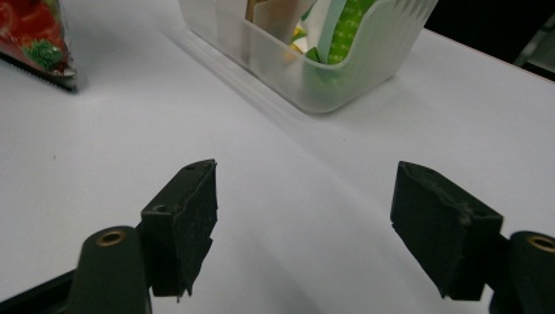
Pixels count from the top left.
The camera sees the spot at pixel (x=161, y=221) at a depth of 6.5 cm.
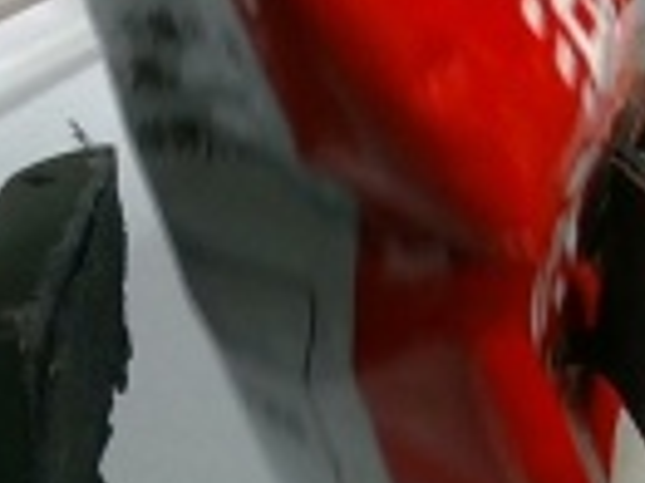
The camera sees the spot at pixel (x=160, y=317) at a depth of 20.9 cm.
